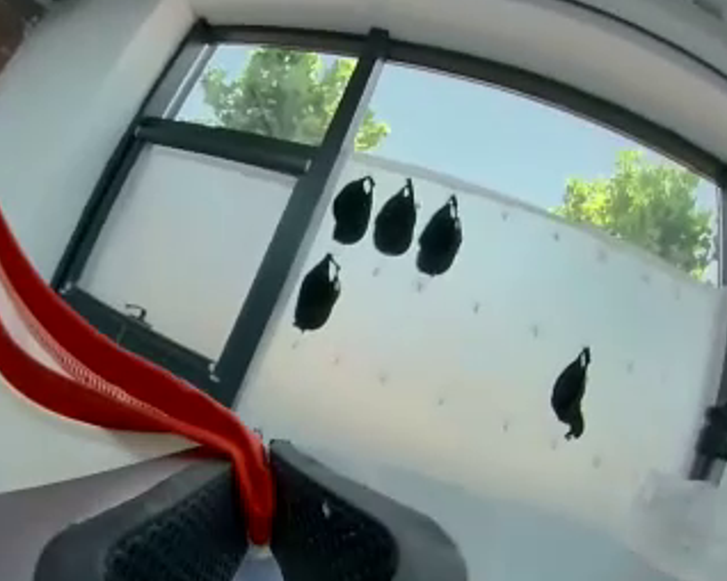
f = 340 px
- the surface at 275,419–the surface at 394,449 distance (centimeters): 38.6
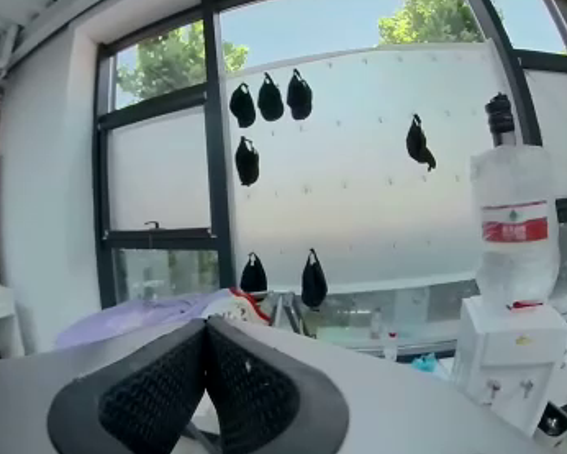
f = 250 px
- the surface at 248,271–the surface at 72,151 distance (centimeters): 132.5
